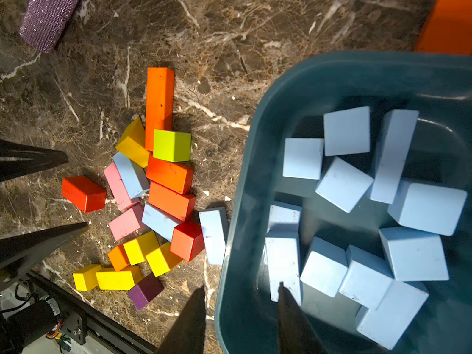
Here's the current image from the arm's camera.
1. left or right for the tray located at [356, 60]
right
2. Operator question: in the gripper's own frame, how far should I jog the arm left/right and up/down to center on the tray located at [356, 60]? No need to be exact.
right: 6 cm and up: 10 cm
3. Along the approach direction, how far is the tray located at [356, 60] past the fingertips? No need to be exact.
about 6 cm
